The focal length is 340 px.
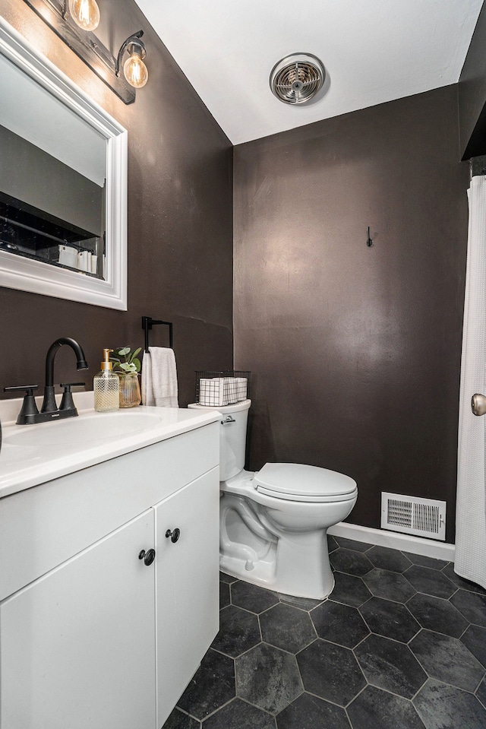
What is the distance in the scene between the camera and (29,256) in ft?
3.25

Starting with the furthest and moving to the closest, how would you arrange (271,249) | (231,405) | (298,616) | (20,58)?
(271,249) > (231,405) > (298,616) > (20,58)

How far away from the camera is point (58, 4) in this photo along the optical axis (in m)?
1.08

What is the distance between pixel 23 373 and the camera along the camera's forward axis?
99cm

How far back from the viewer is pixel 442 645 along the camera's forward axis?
119cm

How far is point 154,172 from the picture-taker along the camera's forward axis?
5.09ft

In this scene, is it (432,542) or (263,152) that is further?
(263,152)

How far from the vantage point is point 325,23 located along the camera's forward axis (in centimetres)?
151

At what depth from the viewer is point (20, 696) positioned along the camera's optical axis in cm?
50

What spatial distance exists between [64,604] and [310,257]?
77.2 inches

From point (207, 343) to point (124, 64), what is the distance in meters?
1.25

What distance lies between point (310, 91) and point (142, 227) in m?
1.23

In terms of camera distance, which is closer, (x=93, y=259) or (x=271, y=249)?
(x=93, y=259)

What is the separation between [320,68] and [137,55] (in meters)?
0.94

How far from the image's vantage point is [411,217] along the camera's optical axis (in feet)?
6.08

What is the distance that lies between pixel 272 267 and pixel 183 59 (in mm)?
1118

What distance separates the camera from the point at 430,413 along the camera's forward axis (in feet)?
5.95

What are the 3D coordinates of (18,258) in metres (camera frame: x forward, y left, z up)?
(0.96, 0.62, 0.29)

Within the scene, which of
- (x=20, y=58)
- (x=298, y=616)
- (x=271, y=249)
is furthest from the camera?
(x=271, y=249)

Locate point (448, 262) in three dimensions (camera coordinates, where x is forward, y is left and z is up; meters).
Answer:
(1.79, -1.06, 0.53)

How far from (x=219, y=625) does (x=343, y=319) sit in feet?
5.11

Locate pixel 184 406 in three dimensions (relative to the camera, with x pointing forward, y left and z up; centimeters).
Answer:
(177, 30, -21)

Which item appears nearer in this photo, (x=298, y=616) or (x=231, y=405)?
(x=298, y=616)
